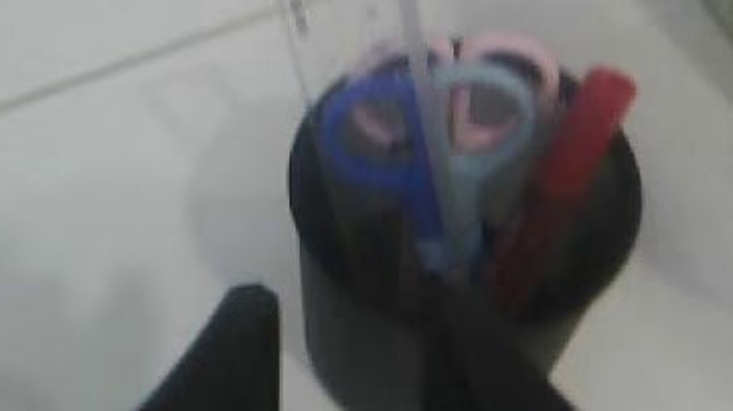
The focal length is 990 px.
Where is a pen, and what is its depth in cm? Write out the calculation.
Position in the image: (529, 250)
Edge pixels: (534, 178), (581, 202)
Size in pixels = √((581 - 534)² + (202 - 178)²) = 53 px
Real size ≈ 1.2 cm
Distance from the camera = focal length · real size / size in pixels = 990 · 1.2 / 53 = 22.4 cm
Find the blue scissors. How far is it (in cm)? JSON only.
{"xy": [403, 179], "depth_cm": 24.0}
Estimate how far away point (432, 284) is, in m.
0.242
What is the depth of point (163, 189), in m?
0.345
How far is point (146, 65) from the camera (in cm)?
37.4
